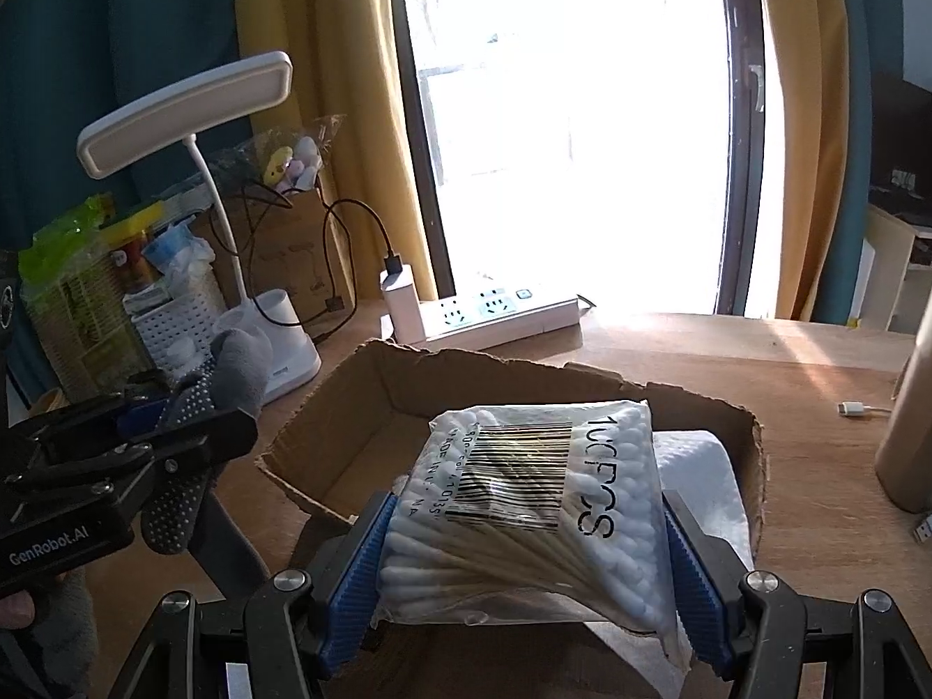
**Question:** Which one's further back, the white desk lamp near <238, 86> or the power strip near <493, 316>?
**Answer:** the power strip

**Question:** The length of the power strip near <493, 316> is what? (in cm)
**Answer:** 14 cm

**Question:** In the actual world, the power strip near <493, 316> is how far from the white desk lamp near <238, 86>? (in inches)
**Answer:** 11 in

